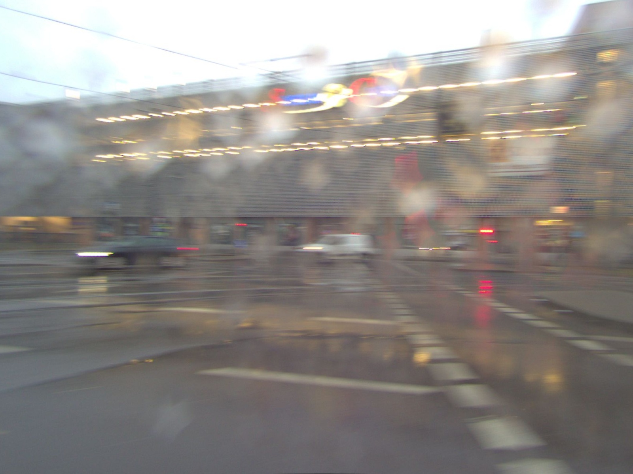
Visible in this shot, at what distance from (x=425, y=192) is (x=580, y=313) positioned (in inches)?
1555

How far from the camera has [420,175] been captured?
46413 millimetres

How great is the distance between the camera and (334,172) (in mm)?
49941

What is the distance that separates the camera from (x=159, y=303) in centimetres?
808

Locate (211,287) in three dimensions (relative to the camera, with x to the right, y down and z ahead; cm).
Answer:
(-705, 329, 2638)

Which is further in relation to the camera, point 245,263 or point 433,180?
point 433,180

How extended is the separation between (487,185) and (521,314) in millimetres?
39922

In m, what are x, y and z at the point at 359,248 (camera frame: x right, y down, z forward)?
(2.79, 0.73, 25.38)

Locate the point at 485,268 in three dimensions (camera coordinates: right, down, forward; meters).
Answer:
(8.89, 1.57, 20.24)

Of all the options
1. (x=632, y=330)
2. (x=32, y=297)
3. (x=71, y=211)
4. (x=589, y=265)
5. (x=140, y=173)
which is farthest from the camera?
(x=71, y=211)

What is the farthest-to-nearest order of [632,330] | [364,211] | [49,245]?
1. [364,211]
2. [49,245]
3. [632,330]

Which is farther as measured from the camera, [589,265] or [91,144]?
[91,144]

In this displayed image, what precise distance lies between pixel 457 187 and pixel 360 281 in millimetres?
25155

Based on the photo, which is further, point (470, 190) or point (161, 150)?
point (161, 150)

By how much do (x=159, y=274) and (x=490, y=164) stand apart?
40.3 meters

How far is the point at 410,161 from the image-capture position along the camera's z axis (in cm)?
4686

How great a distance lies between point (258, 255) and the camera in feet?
88.6

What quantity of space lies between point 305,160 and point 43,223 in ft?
172

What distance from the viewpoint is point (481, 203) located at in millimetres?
44045

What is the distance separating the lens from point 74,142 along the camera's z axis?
67305 millimetres

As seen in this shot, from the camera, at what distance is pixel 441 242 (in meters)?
46.1

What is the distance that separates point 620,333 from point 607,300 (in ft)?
6.93

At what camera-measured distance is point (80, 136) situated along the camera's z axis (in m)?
68.3
